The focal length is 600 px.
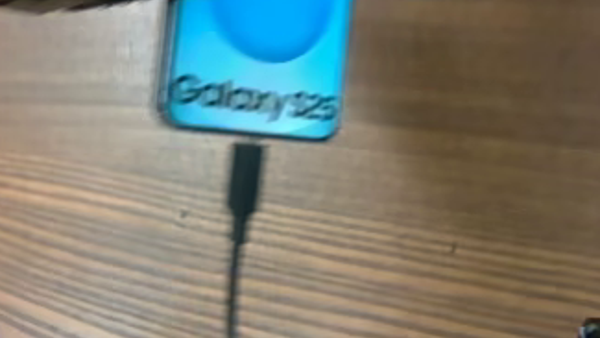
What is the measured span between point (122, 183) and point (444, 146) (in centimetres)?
18.6

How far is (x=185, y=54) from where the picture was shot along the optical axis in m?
0.181

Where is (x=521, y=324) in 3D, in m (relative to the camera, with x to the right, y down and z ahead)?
(0.101, 0.070, 0.280)

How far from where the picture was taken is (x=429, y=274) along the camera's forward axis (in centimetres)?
29.4

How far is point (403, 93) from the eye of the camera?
0.976 ft

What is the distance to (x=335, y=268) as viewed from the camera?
0.310m

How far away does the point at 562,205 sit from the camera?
27.4 cm

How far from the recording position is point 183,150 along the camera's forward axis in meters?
0.340

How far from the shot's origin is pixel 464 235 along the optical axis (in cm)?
28.8

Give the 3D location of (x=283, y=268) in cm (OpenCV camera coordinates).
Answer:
(-0.9, 5.2, 32.0)

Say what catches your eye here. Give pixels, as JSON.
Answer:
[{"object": "thin black cable", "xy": [233, 333]}]

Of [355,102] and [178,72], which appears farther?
[355,102]

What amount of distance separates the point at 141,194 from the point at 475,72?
7.77 inches

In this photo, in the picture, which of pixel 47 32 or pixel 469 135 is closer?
pixel 469 135

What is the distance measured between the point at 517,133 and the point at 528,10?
5.8cm

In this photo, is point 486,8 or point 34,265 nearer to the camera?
point 486,8

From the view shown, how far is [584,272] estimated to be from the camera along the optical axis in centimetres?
27.1

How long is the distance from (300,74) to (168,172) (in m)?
0.162
